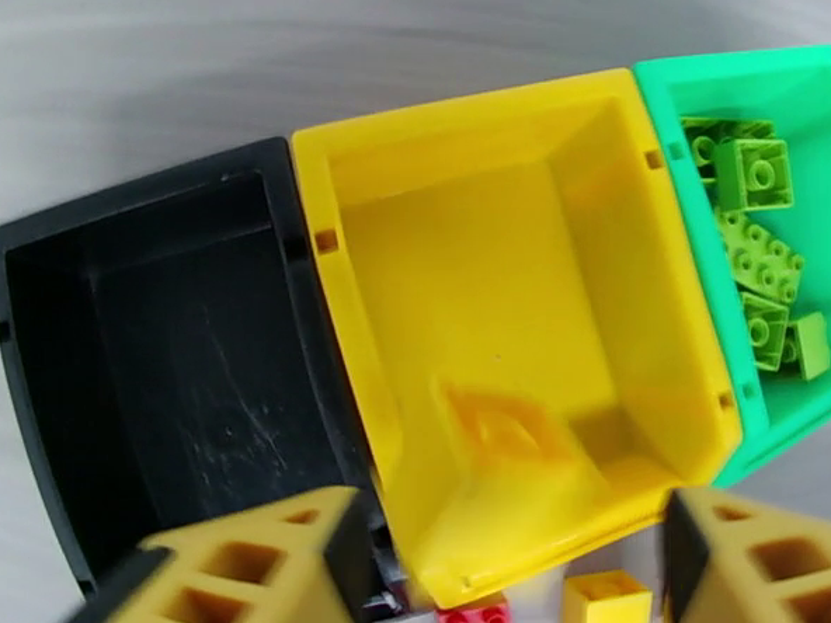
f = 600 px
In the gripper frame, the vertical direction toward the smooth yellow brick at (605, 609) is down.
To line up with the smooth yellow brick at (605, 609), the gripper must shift right.
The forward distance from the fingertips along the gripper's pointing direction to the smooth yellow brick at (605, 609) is 6.0 centimeters.
